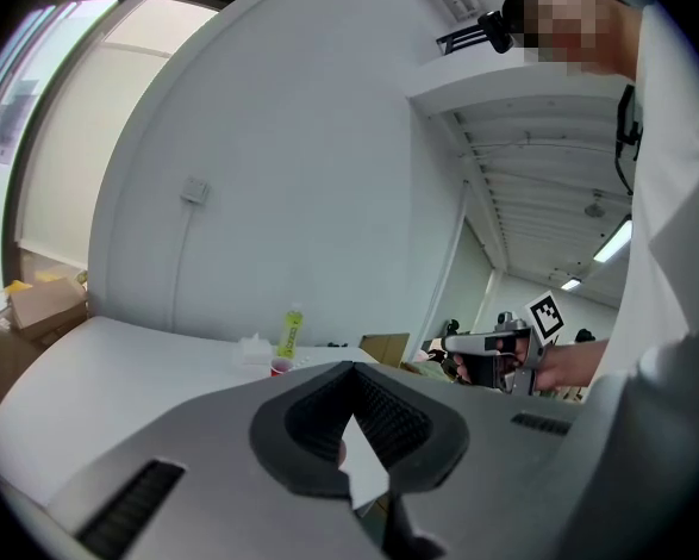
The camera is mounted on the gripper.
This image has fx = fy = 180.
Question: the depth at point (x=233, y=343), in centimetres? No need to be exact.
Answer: Approx. 58 centimetres

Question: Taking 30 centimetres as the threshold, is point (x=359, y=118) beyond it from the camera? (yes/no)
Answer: Yes

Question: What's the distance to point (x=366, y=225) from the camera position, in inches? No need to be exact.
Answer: Approx. 38 inches

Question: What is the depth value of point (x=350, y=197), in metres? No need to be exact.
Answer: Approx. 0.85 metres

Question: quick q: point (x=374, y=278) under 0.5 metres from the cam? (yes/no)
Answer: No

